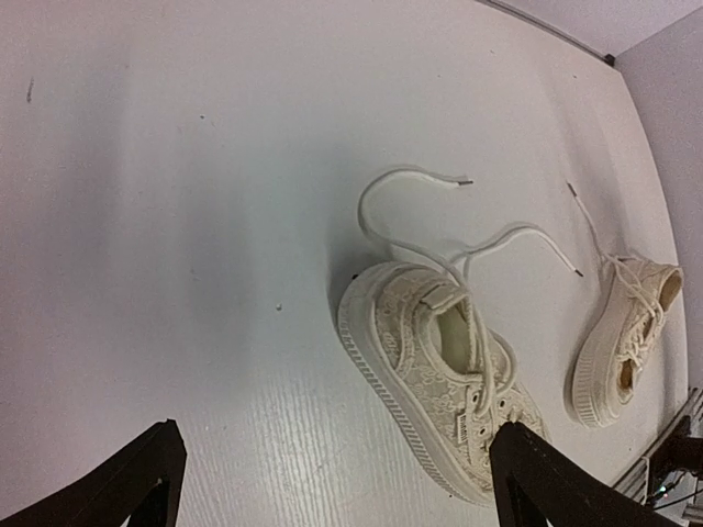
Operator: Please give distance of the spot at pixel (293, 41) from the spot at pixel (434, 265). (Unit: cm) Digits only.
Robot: 23.0
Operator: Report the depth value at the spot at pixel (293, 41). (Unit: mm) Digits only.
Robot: 291
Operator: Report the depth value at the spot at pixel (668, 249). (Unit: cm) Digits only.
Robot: 51.4
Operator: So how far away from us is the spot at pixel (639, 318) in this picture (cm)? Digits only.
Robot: 33.4
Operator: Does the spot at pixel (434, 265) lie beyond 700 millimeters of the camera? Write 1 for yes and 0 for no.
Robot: 0
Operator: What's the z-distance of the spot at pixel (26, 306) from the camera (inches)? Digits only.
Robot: 7.2
